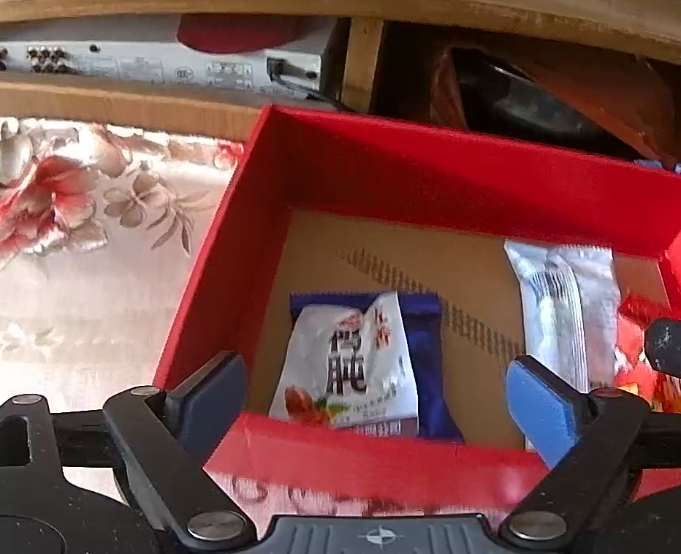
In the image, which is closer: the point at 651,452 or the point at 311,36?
the point at 651,452

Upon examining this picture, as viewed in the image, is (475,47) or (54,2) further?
(475,47)

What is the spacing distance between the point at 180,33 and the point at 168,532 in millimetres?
363

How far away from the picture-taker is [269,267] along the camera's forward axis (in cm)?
30.2

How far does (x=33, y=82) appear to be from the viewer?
333mm

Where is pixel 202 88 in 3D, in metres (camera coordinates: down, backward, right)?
(-0.121, -0.333, -0.091)

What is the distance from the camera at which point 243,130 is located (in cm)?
33.1

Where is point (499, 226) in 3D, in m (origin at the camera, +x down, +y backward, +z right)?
(-0.031, -0.329, 0.098)

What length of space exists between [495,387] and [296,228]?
5.84 inches

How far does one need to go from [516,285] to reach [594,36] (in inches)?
6.31

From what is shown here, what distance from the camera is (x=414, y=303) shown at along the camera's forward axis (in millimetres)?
289

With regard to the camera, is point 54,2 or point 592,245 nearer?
point 54,2

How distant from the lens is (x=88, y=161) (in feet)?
1.15

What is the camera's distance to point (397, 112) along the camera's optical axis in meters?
0.40

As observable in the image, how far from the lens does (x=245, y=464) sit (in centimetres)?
21.1

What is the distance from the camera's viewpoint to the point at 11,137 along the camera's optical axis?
343mm

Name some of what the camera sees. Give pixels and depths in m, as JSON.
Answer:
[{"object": "flowered cloth", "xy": [75, 258], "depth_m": 0.299}, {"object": "red box", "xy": [455, 185], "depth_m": 0.312}, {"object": "white snack packet", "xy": [349, 367], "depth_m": 0.238}]

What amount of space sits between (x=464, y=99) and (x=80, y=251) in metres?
0.30
